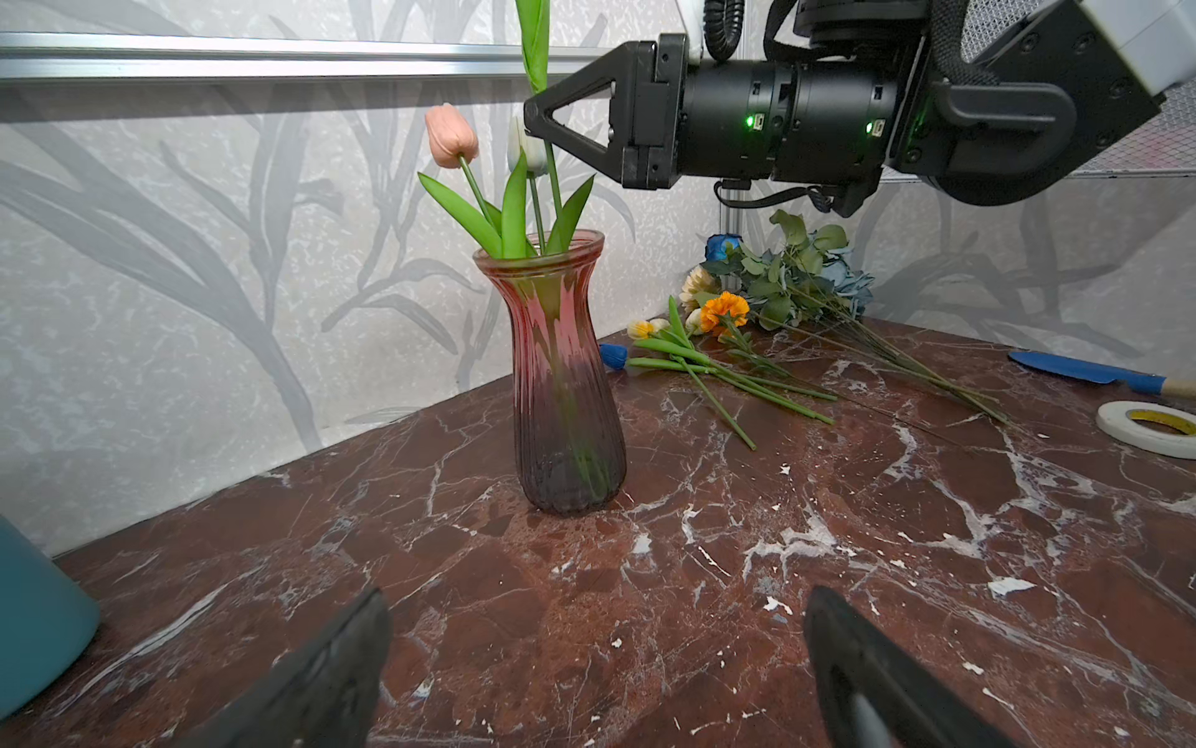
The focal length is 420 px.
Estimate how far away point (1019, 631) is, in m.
0.253
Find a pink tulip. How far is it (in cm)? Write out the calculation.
Position in the image: (450, 136)
Endpoints: (428, 141), (473, 131)
Apparent size = sqrt((473 - 428)^2 + (141 - 131)^2) = 46 px
True size: about 3.3 cm
Depth = focal length * true size / apparent size = 420 * 3.3 / 46 = 30.1 cm
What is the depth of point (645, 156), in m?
0.231
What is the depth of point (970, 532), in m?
0.316
